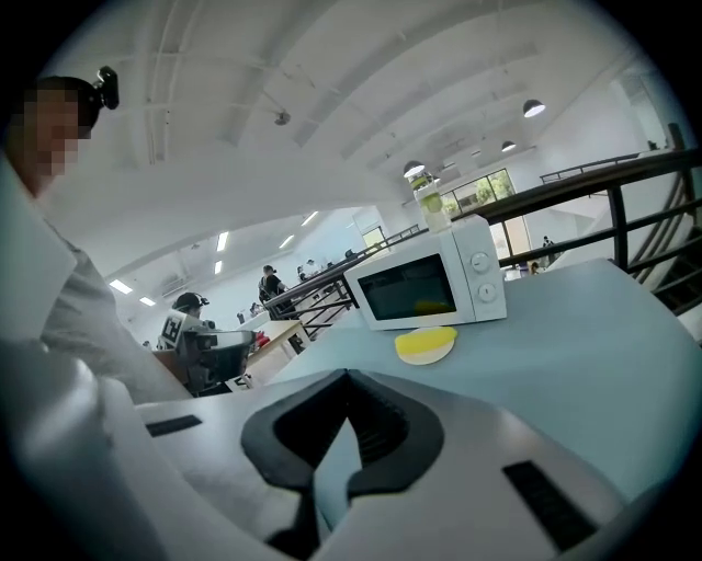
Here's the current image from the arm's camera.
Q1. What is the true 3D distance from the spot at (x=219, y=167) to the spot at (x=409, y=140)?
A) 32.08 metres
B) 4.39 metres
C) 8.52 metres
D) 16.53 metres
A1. B

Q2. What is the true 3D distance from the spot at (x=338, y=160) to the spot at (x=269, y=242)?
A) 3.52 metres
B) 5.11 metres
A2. A

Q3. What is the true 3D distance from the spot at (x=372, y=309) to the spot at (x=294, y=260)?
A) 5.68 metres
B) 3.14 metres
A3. A

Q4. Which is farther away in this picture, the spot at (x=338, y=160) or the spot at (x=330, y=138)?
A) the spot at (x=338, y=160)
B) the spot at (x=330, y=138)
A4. A

